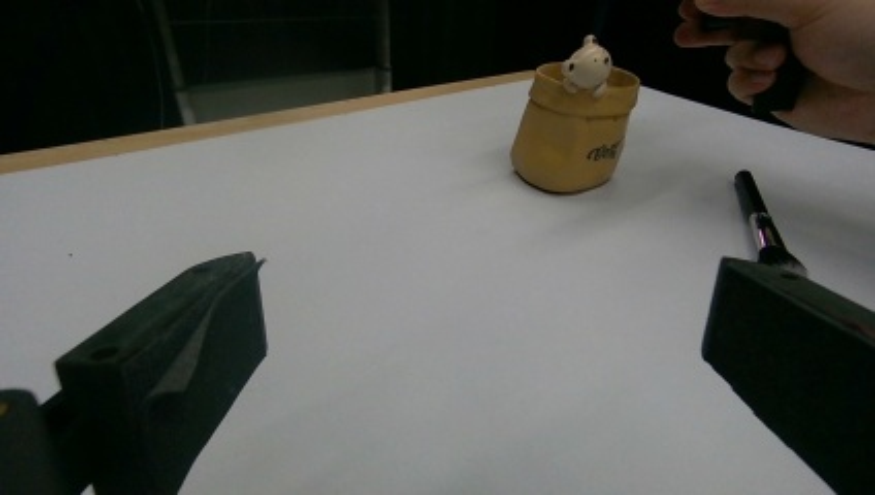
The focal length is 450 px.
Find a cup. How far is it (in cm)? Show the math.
Pixel: (572, 128)
Endpoints: (553, 193), (598, 45)
Apparent size = sqrt((598 - 553)^2 + (193 - 45)^2) = 155 px
Real size ≈ 10.2 cm
Distance from the camera = focal length * real size / apparent size = 450 * 10.2 / 155 = 29.6 cm
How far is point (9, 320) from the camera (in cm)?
20.9
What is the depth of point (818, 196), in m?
0.353
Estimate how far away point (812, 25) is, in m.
0.257
